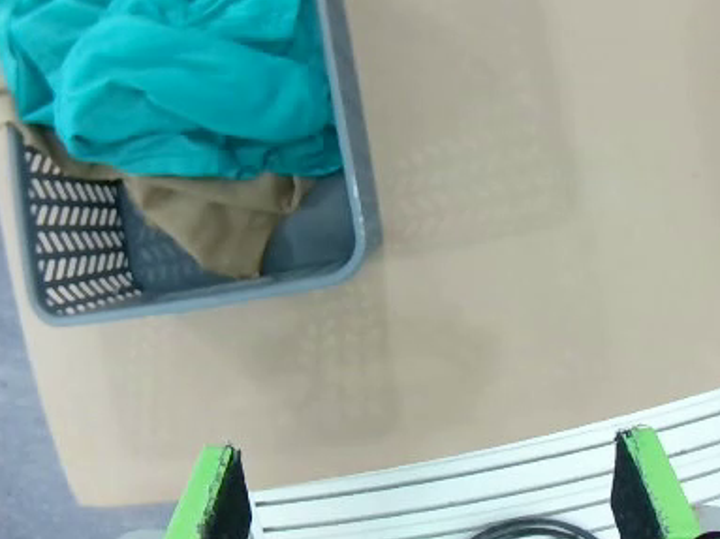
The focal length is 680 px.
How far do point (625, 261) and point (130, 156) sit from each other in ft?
1.098

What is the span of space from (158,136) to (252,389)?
0.745ft

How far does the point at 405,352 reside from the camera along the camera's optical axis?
1.619 ft

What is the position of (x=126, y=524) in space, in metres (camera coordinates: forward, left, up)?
(1.535, 0.572, -0.627)

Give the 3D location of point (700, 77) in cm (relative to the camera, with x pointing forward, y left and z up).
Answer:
(43.9, -24.5, 13.7)

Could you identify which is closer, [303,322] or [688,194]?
[688,194]

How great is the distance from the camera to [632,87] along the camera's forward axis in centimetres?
44.9

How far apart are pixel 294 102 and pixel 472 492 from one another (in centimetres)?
43.2

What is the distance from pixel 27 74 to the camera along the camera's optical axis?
37.9cm

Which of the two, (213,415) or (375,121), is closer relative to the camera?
(375,121)

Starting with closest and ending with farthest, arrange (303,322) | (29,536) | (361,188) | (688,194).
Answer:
(361,188)
(688,194)
(303,322)
(29,536)

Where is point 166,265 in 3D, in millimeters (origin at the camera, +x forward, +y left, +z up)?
(519, 150, 2)

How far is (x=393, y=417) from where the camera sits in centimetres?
49.8

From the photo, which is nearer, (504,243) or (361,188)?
(361,188)

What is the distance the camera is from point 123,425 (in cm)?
54.2

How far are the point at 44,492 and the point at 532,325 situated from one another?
154.7 cm

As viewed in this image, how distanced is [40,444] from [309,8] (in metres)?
1.550

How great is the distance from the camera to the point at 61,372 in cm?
55.0

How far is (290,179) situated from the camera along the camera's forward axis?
476 millimetres

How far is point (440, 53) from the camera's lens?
1.553ft

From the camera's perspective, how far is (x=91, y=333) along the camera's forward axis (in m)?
0.542

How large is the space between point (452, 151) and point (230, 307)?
0.666 ft

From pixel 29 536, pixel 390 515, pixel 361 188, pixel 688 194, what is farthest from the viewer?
pixel 29 536
